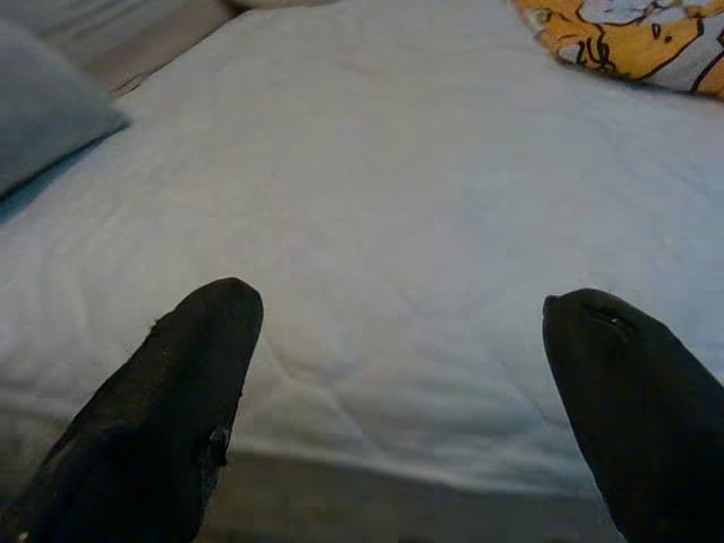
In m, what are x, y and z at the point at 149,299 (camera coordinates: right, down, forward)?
(-0.187, 0.023, 0.398)

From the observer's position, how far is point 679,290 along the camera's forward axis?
12.34 inches

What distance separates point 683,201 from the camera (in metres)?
0.374

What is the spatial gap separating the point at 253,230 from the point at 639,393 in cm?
40.6

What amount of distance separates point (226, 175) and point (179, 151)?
0.123 metres

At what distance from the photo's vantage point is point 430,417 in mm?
306

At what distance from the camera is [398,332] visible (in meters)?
0.330

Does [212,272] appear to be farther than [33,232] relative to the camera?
No

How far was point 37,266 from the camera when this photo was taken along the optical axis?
1.494 ft

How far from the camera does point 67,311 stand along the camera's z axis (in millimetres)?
411

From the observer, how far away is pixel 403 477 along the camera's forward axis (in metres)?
0.316

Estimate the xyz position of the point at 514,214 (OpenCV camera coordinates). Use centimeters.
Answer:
(12.6, -5.0, 39.7)

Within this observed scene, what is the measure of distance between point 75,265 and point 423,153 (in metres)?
0.369

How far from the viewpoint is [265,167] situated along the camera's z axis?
1.742 ft

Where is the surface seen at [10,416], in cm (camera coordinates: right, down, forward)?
(-31.3, 12.6, 40.4)

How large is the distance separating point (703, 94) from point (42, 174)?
2.628 ft

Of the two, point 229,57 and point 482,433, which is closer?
point 482,433

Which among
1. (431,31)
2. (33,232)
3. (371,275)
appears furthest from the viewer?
(431,31)

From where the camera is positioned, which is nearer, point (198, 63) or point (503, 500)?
point (503, 500)

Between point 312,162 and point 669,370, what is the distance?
1.600ft

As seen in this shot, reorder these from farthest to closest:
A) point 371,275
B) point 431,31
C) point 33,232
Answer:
point 431,31
point 33,232
point 371,275

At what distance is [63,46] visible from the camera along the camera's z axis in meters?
0.768

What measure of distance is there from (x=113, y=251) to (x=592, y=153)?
1.566 ft
